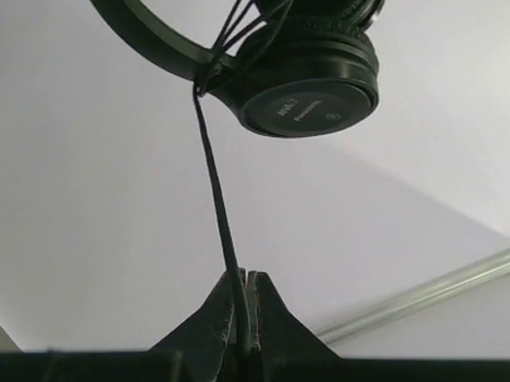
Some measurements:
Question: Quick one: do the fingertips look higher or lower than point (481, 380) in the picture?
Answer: higher

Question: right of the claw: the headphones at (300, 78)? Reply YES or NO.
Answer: YES

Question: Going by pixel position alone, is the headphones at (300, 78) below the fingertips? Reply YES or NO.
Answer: NO

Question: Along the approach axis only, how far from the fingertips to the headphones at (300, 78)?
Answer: ~11.0 centimetres

